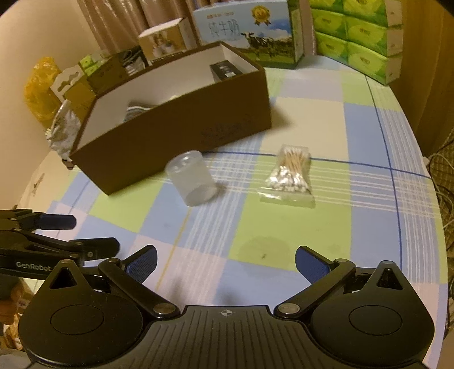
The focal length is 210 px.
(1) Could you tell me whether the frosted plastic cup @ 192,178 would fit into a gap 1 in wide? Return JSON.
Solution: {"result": false}
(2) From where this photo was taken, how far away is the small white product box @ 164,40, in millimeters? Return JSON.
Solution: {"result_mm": 469}
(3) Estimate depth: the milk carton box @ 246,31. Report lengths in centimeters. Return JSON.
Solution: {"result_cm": 42.8}
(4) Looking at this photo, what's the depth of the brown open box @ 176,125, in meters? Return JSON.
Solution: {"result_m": 0.302}
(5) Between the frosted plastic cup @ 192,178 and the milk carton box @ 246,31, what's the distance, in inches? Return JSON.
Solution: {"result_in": 17.6}
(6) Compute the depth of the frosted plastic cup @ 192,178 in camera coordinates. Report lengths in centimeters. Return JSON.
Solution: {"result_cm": 27.1}
